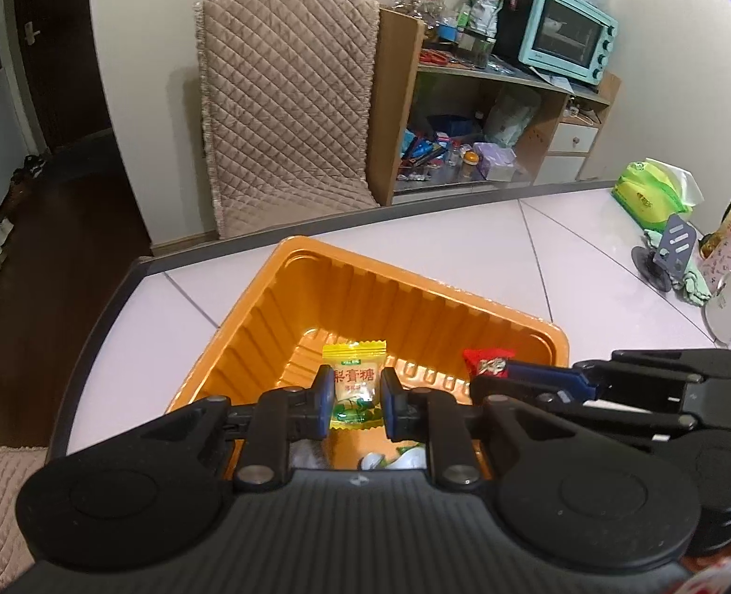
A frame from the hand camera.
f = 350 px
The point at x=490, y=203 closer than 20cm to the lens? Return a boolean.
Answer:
False
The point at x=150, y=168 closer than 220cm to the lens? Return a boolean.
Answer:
True
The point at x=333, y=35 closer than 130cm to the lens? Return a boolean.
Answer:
True
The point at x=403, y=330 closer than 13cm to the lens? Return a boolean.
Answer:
False
